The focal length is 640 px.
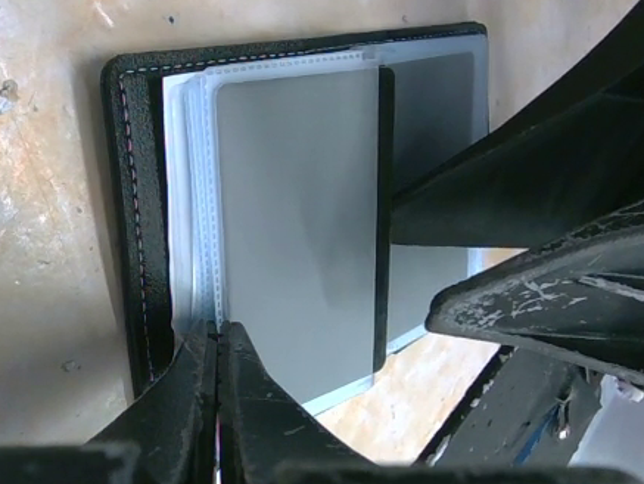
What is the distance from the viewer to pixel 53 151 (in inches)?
4.59

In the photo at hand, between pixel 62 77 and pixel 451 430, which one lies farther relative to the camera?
pixel 451 430

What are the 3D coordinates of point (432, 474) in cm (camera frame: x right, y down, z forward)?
(0.6, 1.2, 3.4)

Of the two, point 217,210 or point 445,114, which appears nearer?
point 217,210

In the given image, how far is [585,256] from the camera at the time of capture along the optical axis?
15.5 centimetres

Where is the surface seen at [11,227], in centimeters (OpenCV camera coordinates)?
(-5.8, -0.3, 11.2)

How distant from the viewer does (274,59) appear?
0.145 m

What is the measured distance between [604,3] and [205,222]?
0.267 metres

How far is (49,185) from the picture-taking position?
0.117m

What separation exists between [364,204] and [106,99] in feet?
0.263

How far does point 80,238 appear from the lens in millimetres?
124

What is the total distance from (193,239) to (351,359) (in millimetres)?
69

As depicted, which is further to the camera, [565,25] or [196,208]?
[565,25]

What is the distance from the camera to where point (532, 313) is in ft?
0.540

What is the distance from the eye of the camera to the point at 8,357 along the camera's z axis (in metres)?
0.115

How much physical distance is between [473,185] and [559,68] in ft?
0.465

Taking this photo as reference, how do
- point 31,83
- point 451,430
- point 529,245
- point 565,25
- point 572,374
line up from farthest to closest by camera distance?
point 572,374 → point 565,25 → point 451,430 → point 529,245 → point 31,83

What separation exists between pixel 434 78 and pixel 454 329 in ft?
0.256

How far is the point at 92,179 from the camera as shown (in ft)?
0.406

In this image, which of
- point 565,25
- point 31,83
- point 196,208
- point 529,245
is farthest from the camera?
point 565,25

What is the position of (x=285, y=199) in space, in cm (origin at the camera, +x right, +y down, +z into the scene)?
(-0.9, -1.0, 15.5)

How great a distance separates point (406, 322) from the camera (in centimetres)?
20.8
